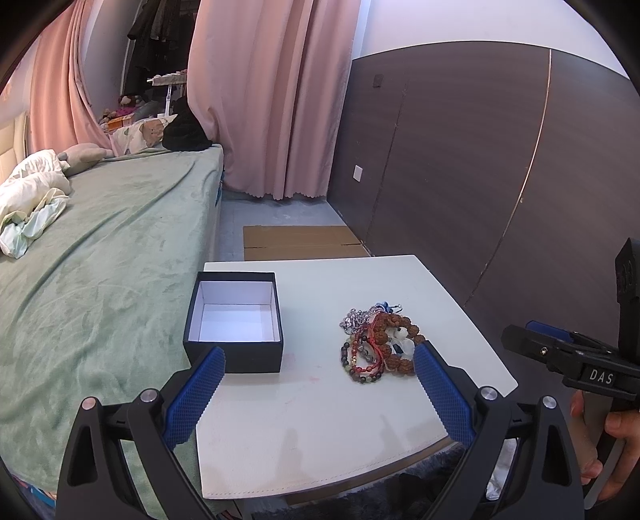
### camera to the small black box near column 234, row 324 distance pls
Approx. 31.1 centimeters

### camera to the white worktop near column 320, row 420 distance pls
Approx. 22.9 centimeters

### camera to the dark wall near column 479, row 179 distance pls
Approx. 64.7 centimeters

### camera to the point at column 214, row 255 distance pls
Approx. 79.4 centimeters

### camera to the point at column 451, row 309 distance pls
Approx. 40.6 centimeters

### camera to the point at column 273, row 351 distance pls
Approx. 24.1 centimeters

